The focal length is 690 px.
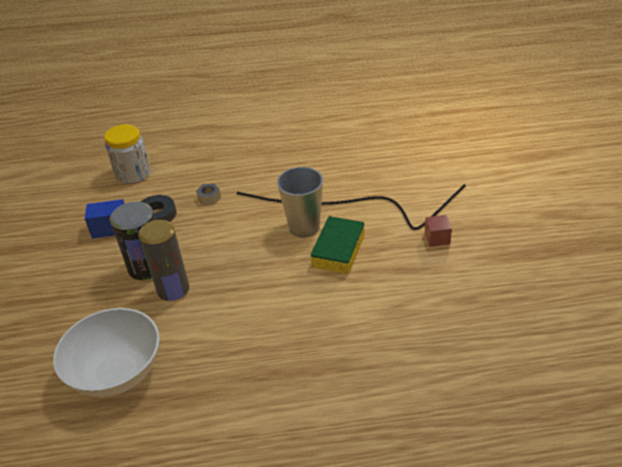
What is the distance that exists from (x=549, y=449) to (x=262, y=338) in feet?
1.43

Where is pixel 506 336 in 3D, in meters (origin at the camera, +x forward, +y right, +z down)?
(1.013, 0.293, 0.154)

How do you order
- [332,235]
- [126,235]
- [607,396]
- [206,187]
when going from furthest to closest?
1. [206,187]
2. [332,235]
3. [126,235]
4. [607,396]

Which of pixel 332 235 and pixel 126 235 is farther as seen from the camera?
pixel 332 235

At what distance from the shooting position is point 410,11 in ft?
6.07

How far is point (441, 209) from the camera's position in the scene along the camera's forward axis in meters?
1.23

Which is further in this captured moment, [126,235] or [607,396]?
[126,235]

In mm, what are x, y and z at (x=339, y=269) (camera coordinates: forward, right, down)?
(1128, 47, 60)

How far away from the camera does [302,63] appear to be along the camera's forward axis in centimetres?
166.7

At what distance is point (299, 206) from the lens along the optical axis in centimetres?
114.5

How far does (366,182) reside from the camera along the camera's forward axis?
51.52 inches

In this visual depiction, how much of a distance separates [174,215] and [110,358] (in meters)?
0.32

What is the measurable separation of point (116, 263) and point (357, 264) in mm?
412

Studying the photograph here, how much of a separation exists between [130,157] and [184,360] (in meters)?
0.46

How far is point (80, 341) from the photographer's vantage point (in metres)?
1.02

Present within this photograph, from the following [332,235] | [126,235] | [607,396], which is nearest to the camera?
[607,396]

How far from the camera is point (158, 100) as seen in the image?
1577 millimetres

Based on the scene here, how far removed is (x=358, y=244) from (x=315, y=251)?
77mm

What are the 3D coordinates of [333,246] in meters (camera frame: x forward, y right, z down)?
(1.137, 0.038, 0.022)

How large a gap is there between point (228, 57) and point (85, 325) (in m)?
0.90

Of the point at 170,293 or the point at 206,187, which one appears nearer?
the point at 170,293

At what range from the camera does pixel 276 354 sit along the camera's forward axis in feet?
3.34

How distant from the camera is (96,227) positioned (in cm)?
122.2
